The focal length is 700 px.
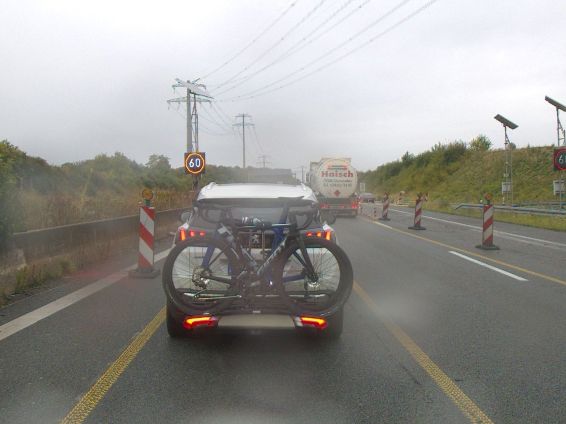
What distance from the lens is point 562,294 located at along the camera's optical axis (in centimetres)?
1067

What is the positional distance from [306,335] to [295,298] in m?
0.32

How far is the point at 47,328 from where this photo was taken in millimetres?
7711

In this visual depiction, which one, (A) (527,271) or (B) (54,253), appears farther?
(A) (527,271)

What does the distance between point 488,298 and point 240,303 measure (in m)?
5.39

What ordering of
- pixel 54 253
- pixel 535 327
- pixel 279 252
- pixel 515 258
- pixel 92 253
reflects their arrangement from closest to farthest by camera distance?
pixel 279 252 → pixel 535 327 → pixel 54 253 → pixel 92 253 → pixel 515 258

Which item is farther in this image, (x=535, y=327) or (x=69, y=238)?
(x=69, y=238)

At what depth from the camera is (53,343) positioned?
7.05 m

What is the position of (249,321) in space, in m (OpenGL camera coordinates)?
(-0.28, -0.88, -5.96)

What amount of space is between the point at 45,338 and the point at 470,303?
18.6 feet

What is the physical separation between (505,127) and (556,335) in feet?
138

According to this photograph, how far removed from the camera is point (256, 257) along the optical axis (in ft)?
21.8

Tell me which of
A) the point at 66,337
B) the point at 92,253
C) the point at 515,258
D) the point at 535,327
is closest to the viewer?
the point at 66,337

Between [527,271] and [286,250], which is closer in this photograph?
[286,250]

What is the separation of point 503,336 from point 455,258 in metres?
8.62

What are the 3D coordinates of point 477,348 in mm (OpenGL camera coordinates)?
(1870, -1252, -6823)

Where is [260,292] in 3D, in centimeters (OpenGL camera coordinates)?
(-19, -66, -603)

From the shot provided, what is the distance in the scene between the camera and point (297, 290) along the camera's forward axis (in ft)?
21.8

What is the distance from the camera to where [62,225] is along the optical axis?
13.6 m

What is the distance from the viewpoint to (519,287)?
11.3 meters

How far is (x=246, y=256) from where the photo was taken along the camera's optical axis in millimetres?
6447

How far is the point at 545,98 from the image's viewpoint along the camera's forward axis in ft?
127

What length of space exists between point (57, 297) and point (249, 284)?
16.0 ft
